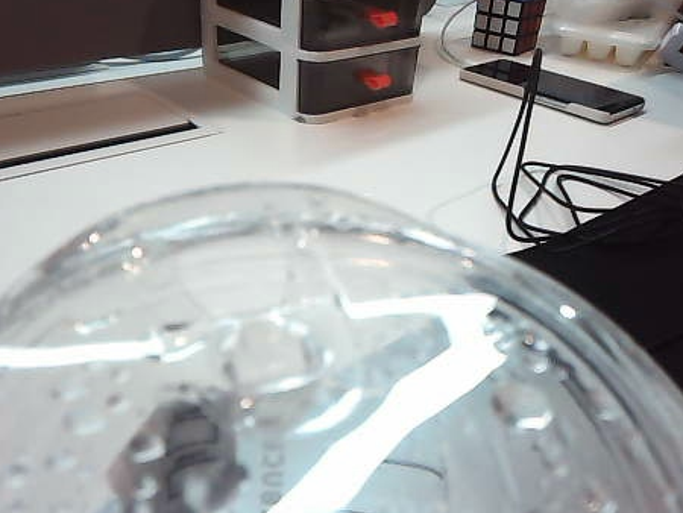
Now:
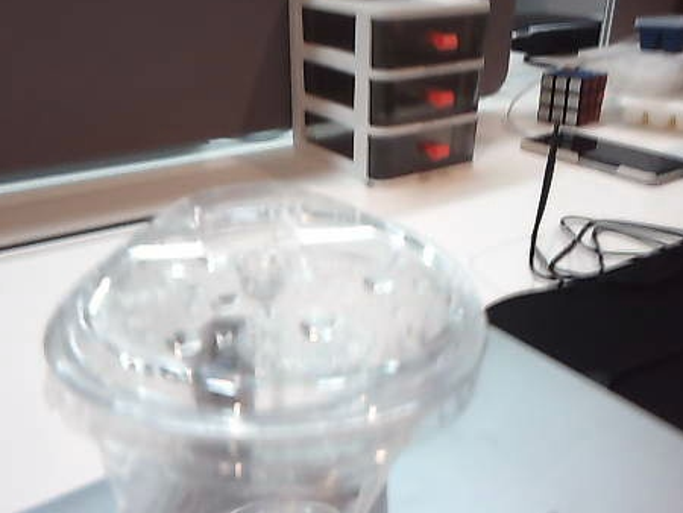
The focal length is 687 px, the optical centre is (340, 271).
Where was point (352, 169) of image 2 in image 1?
[277, 100]
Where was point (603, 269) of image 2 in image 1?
[579, 226]
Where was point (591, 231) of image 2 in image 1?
[554, 179]
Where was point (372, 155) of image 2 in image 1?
[302, 85]
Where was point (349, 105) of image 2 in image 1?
[275, 23]
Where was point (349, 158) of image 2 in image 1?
[274, 87]
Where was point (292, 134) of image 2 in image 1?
[201, 55]
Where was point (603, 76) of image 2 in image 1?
[542, 0]
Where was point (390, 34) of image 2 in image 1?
out of view
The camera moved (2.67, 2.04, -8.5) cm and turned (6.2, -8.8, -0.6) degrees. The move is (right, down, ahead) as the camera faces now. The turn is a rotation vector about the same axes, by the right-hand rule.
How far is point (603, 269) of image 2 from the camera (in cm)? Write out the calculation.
Same point in image 1: (579, 226)
Lens distortion: small
With the camera's turn undone = (579, 226) rotated by (-6.2, 8.8, 0.6) degrees = (705, 303)
Parallax in x = 705 - 603 = 102 px
Pixels from centre = 705 - 340 = 365 px
Depth = (focal length × move right - pixels from centre × move ahead) / parallax = (687 × 2.67 - 365 × (-8.5)) / 102 = (1834.29 - (-3102.5)) / 102 = 4936.79 / 102 = 48.4 cm
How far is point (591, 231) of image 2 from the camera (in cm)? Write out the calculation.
Same point in image 1: (554, 179)
Lens distortion: small
With the camera's turn undone = (554, 179) rotated by (-6.2, 8.8, 0.6) degrees = (675, 254)
Parallax in x = 675 - 591 = 84 px
Pixels from centre = 675 - 340 = 335 px
Depth = (focal length × move right - pixels from centre × move ahead) / parallax = (687 × 2.67 - 335 × (-8.5)) / 84 = (1834.29 - (-2847.5)) / 84 = 4681.79 / 84 = 55.7 cm
